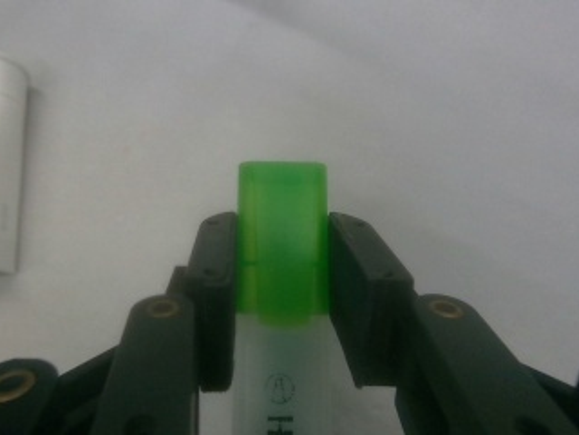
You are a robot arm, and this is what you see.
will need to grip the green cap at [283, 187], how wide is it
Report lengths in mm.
20 mm.
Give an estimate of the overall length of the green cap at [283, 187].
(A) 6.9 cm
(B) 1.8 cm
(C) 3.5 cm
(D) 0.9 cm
C
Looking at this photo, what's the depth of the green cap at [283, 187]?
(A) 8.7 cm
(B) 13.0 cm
A
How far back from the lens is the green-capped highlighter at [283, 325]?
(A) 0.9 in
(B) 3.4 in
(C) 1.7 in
B
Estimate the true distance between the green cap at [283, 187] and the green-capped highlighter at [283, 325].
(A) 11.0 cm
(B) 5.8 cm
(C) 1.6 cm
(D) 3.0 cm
D
